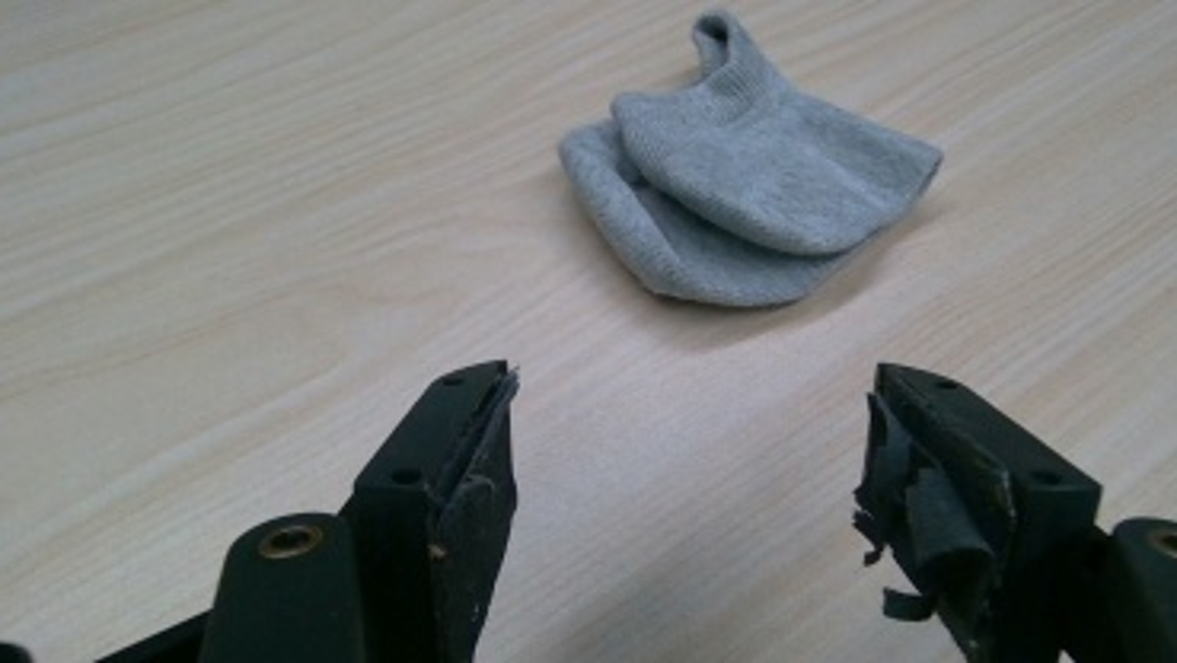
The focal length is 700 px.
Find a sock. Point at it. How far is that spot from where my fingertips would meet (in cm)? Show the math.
Where the fingertips would meet: pixel (694, 428), depth: about 11.4 cm
Sock: pixel (687, 259), depth: about 17.0 cm
Ahead = object depth - fingertip depth = 17.0 - 11.4 = 5.6 cm
Right of the fingertips: about 0.3 cm
Down from the fingertips: about -3.8 cm
Total distance = sqrt(ahead^2 + right^2 + down^2) = sqrt(5.6^2 + 0.3^2 + (-3.8)^2) = 6.8 cm
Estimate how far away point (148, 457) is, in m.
0.15
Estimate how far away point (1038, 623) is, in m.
0.07
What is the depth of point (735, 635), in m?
0.13
